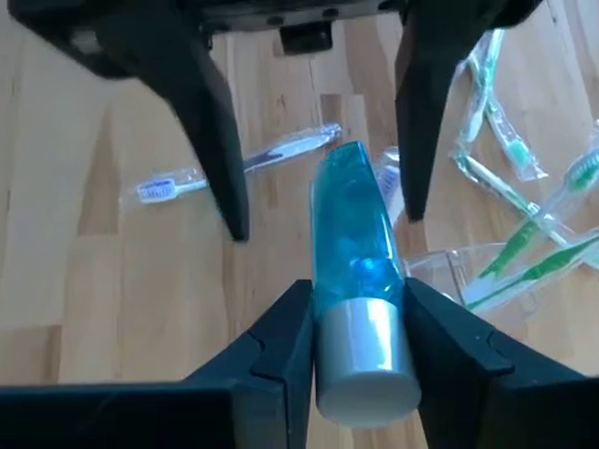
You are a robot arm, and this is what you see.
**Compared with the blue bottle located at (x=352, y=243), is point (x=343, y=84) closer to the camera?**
No

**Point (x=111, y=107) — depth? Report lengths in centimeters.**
36.0

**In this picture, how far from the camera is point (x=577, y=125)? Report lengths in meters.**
0.419

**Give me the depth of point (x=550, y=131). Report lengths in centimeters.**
41.2

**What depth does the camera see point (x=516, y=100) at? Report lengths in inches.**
16.4

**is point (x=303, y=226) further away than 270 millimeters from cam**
Yes

